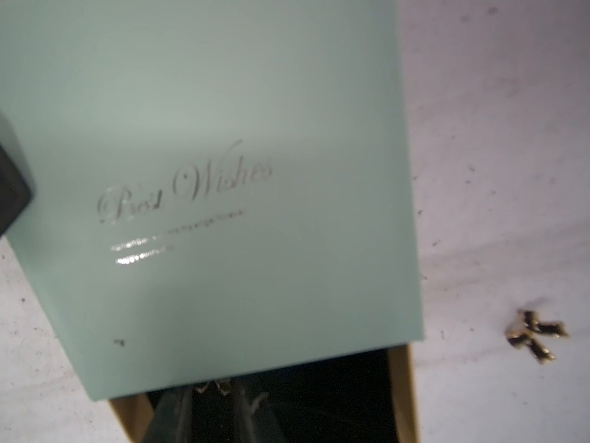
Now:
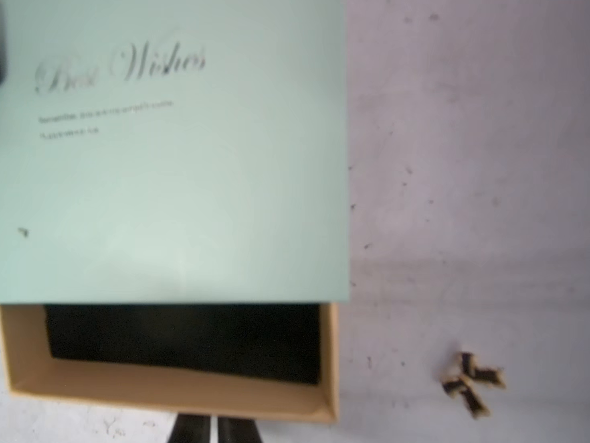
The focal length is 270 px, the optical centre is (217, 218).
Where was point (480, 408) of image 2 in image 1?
[545, 356]
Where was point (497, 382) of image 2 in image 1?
[561, 333]
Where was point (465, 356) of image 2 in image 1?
[528, 314]
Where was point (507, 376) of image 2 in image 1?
[561, 319]
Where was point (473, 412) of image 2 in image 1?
[538, 358]
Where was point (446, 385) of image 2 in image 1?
[511, 340]
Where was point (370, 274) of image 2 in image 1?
[440, 266]
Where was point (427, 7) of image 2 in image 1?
[484, 0]
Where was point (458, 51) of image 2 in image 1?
[517, 42]
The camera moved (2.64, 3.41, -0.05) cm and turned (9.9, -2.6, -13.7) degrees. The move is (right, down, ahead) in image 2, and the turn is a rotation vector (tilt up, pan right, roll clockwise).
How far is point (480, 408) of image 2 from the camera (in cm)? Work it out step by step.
Same point in image 1: (545, 356)
Lens distortion: small, but non-square pixels can throw off triangulation
Estimated depth ~ 8.0 cm
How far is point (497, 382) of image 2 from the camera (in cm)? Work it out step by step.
Same point in image 1: (561, 333)
Lens distortion: small, but non-square pixels can throw off triangulation
Estimated depth ~ 7.9 cm
